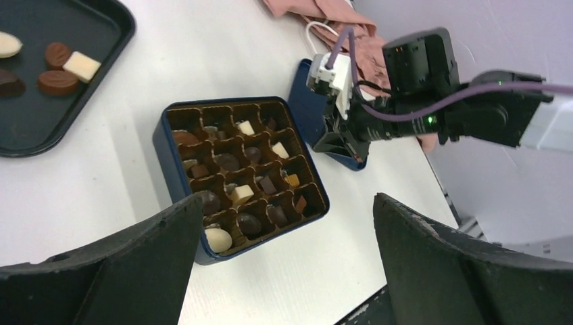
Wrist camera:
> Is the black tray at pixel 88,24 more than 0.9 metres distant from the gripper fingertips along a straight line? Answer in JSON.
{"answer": false}
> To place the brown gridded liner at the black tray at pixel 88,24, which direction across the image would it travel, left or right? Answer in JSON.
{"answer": "left"}
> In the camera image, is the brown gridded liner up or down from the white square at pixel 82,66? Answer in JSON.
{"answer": "down"}
